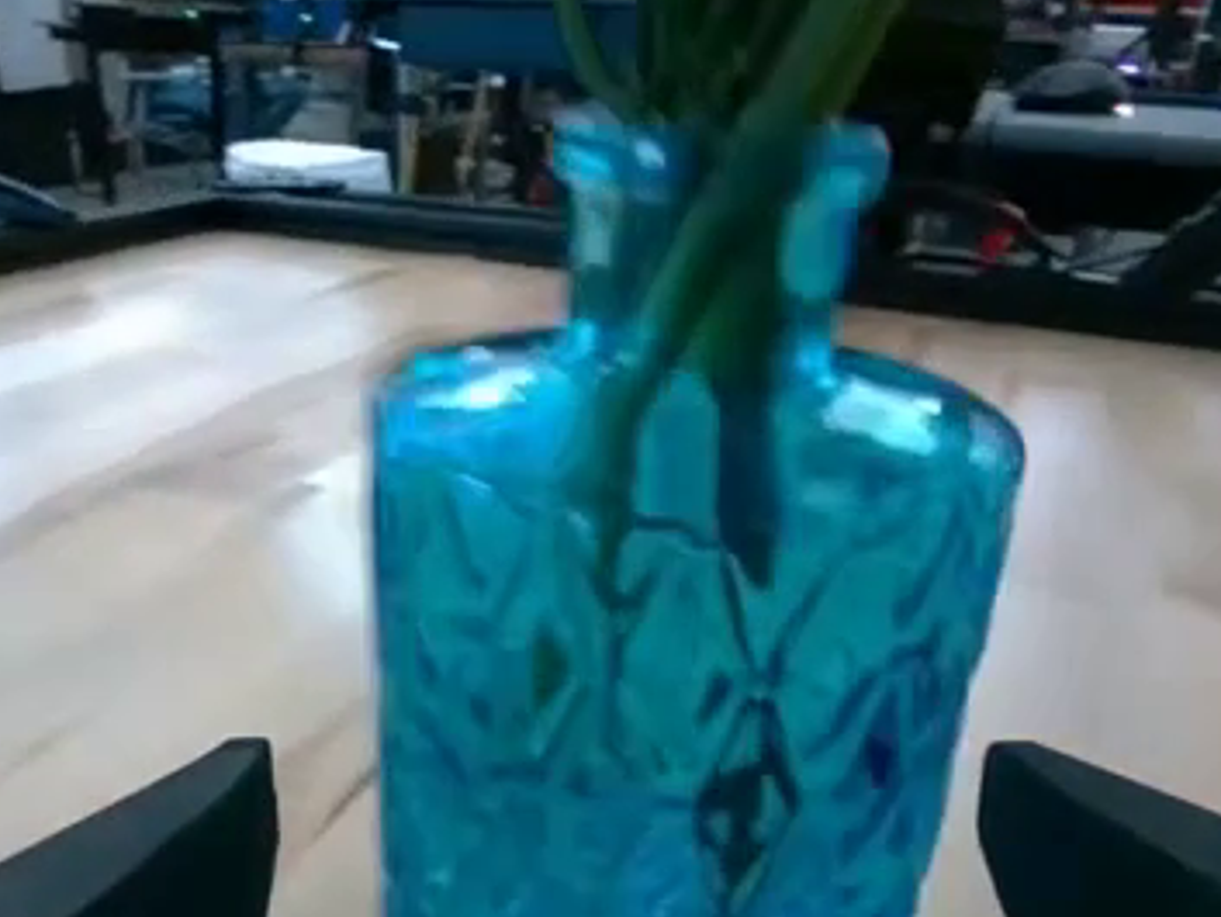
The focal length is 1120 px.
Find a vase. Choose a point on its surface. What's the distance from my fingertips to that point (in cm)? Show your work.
Where the fingertips would meet: at (639, 787), depth ≈ 11.0 cm
Vase: at (676, 700), depth ≈ 9.6 cm
Ahead = object depth − fingertip depth = 9.6 − 11.0 = -1.4 cm
Right of the fingertips ≈ 0.2 cm
Down from the fingertips ≈ -1.0 cm
Straight-line distance = √(ahead² + right² + down²) = √((-1.4)² + 0.2² + (-1.0)²) = 1.7 cm
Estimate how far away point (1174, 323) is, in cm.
49.6
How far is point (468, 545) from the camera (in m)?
0.096
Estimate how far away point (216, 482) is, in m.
0.311
